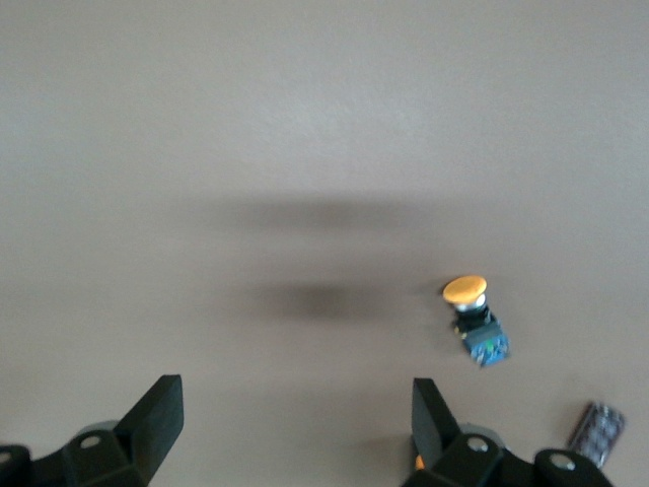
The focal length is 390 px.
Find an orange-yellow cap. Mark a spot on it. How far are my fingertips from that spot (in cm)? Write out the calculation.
Where the fingertips would meet: at (301, 388), depth: about 16.4 cm
Orange-yellow cap: at (464, 289), depth: about 35.6 cm
Ahead = object depth - fingertip depth = 35.6 - 16.4 = 19.2 cm
Right of the fingertips: about 13.6 cm
Down from the fingertips: about -1.9 cm
Straight-line distance = sqrt(ahead^2 + right^2 + down^2) = sqrt(19.2^2 + 13.6^2 + (-1.9)^2) = 23.6 cm
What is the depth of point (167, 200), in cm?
36.5
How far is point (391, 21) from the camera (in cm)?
32.9
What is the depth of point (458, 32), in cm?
32.9
